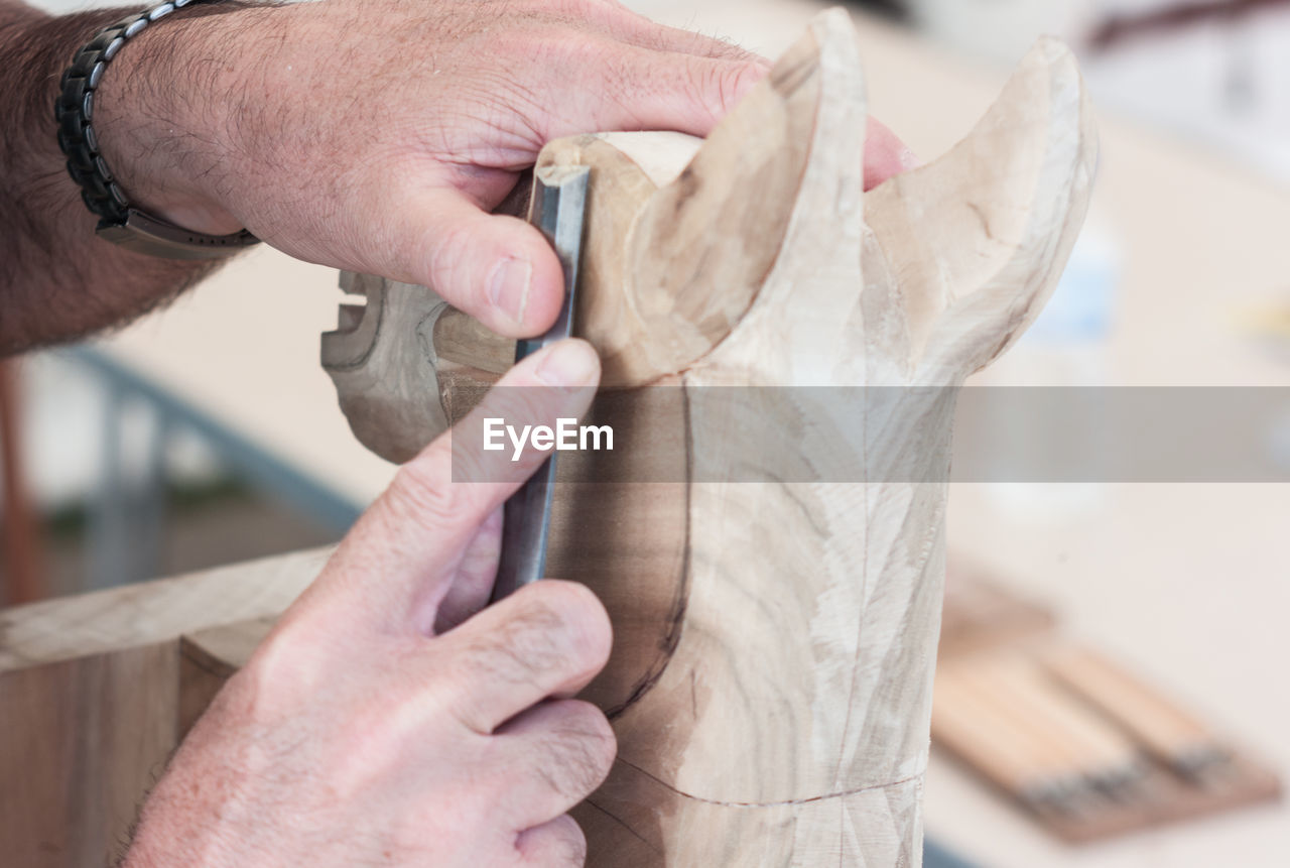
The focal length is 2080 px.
Tell me the distance from the viewpoint to the spot at pixel (1067,158). (Unit: centimeters) Number only.
48.6
Estimate how far the metal chisel blade at (539,488) lies from the carved wooden sculpture at (769,567) in the physical scene. (Unit: centimeters) Number only.
6.1
What's the camera depth reading for the metal chisel blade at (539,488)? (Unit: centimeters) Number only.
51.5
If I'm looking through this camera, how far away is the spot at pixel (805,600)? (Unit: centimeters) Number only.
50.3
How much distance separates the camera from the carved wooden sculpture at (769,567)? (Unit: centimeters) Number only.
50.0
Is the spot at pixel (415,609) out past 30 centimetres from the camera? Return a boolean.
true
